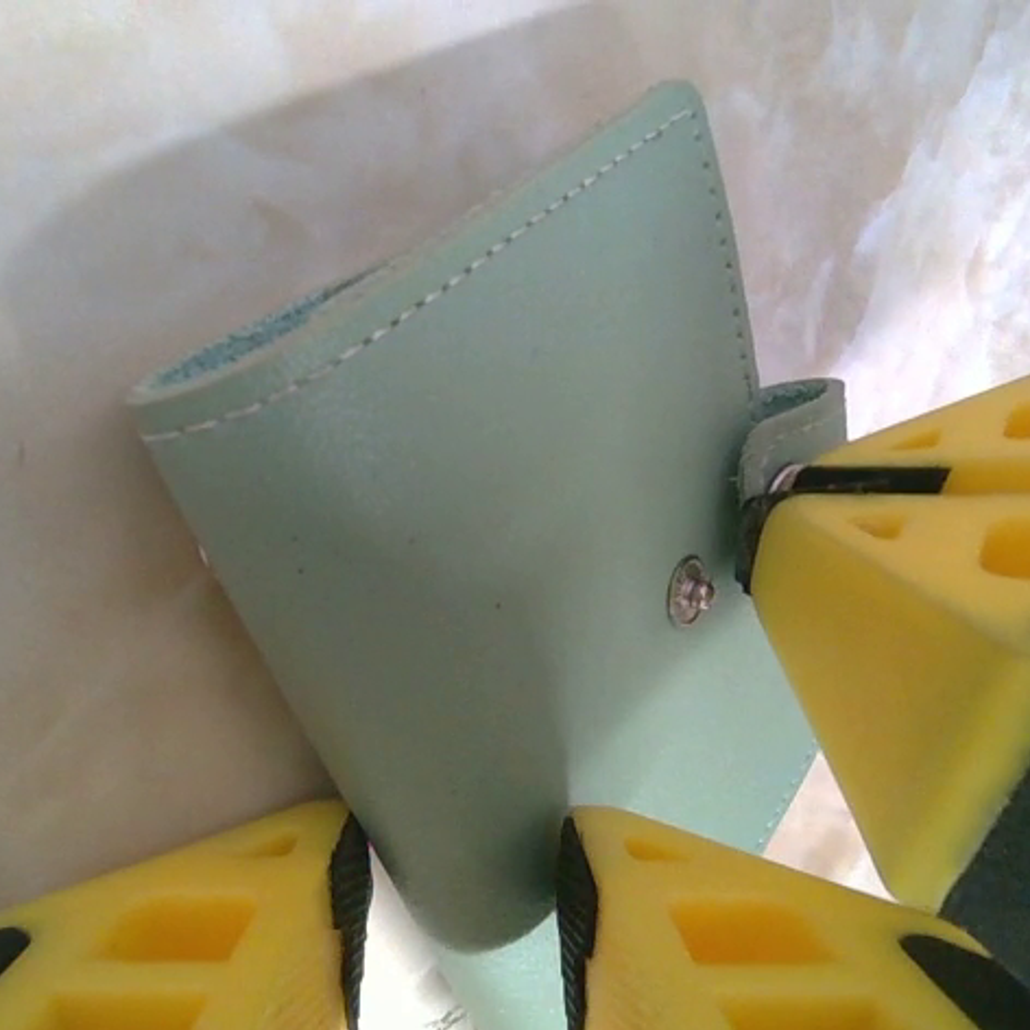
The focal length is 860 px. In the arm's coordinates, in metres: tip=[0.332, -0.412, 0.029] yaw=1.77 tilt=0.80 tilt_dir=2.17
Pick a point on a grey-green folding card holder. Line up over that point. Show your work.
Grey-green folding card holder: pixel (444, 474)
Going straight down, the gripper lands at: (464, 844)
Offset right in the picture: about -0.011 m
Offset up in the picture: about 0.042 m
Picture right, in the arm's axes = (cos(yaw), sin(yaw)) = (cos(1.77), sin(1.77)) = (-0.198, 0.980)
Picture up, in the arm's axes = (-sin(yaw), cos(yaw)) = (-0.980, -0.198)
Move = offset right * picture right + offset up * picture up = -0.011 * (-0.198, 0.980) + 0.042 * (-0.980, -0.198) = (-0.039, -0.019) m
Target = tip + move = (0.332, -0.412) + (-0.039, -0.019) = (0.293, -0.431) m
Length of the move = sqrt((-0.039)^2 + (-0.019)^2) = 0.043 m
Lined up already (within 0.02 m)? 0.043 >= 0.02, so no
